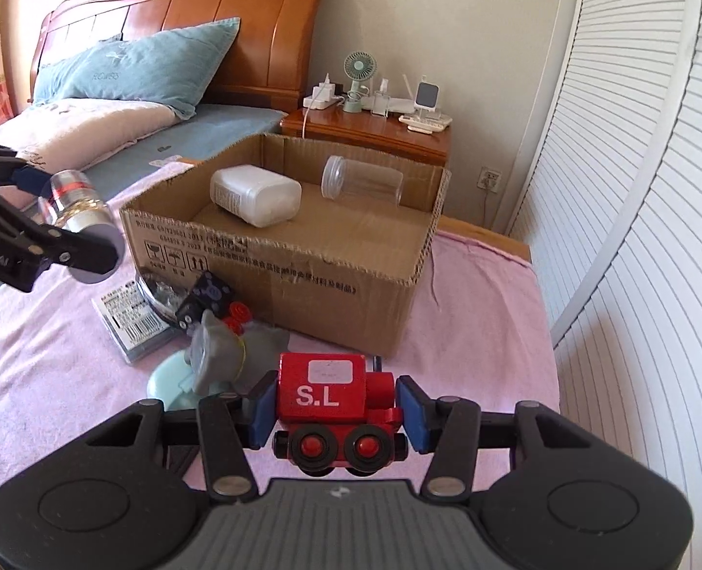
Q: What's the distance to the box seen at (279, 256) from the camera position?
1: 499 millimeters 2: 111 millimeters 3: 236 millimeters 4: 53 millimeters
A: 3
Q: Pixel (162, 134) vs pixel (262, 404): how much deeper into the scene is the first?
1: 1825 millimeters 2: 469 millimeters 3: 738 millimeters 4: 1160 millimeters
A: 3
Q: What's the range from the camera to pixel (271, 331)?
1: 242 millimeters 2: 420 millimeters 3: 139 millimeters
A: 1
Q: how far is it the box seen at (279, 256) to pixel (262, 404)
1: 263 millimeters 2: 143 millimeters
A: 2
